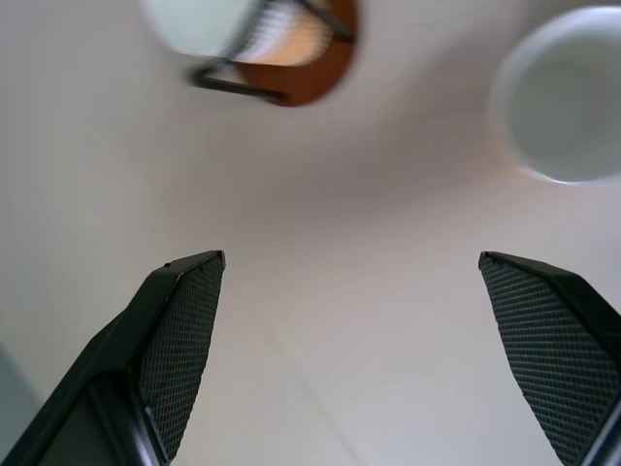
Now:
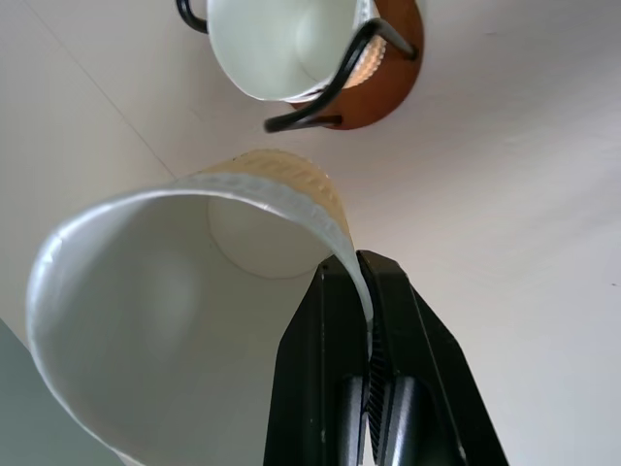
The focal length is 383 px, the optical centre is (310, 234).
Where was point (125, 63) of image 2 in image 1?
[85, 29]
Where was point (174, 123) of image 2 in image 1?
[128, 91]
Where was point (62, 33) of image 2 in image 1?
out of view
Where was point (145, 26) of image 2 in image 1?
out of view
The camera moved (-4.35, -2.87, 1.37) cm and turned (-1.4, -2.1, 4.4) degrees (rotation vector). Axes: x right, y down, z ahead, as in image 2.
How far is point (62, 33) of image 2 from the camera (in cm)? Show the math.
In image 1: out of view, so can't triangulate
Estimated depth ≈ 34.1 cm
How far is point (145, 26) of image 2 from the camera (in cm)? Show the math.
In image 1: out of view, so can't triangulate
Estimated depth ≈ 30.5 cm
